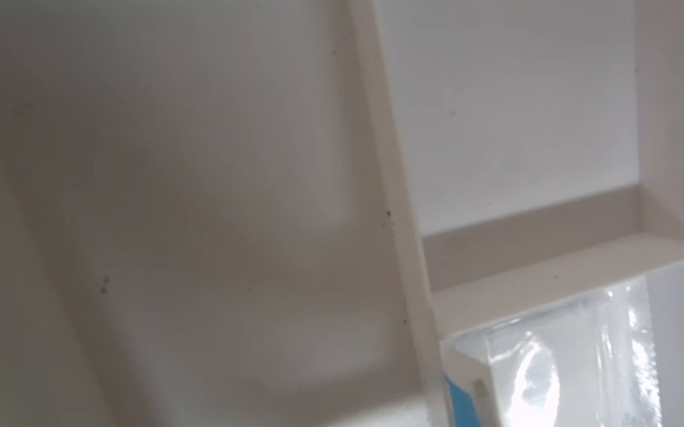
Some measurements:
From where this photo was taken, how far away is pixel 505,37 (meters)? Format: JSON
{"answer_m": 0.091}

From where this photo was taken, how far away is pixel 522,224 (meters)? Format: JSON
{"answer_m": 0.098}

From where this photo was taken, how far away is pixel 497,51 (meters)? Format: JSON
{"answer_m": 0.092}

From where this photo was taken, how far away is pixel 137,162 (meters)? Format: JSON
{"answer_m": 0.093}

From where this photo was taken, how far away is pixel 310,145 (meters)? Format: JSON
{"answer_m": 0.094}

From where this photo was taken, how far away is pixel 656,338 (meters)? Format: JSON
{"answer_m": 0.107}

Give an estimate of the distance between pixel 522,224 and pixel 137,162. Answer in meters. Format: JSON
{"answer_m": 0.082}

